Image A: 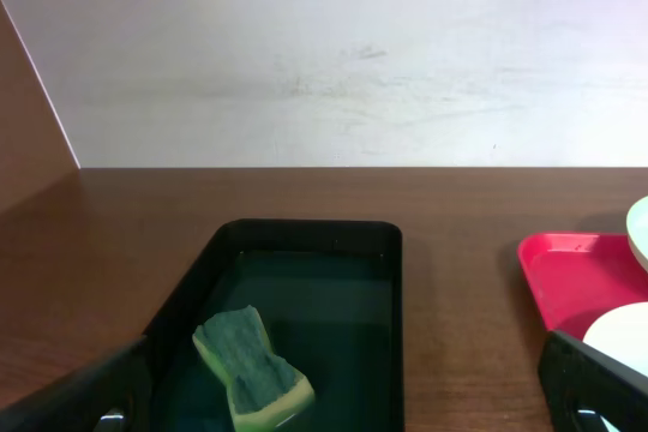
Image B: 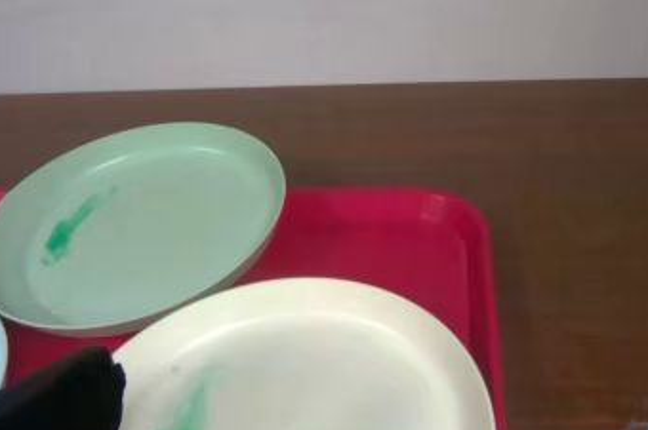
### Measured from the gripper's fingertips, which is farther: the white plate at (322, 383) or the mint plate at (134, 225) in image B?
the mint plate

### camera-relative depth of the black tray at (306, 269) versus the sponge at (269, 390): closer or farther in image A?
farther

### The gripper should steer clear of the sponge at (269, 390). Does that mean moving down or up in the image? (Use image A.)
up

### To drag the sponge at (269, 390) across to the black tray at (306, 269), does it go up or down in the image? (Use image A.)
up

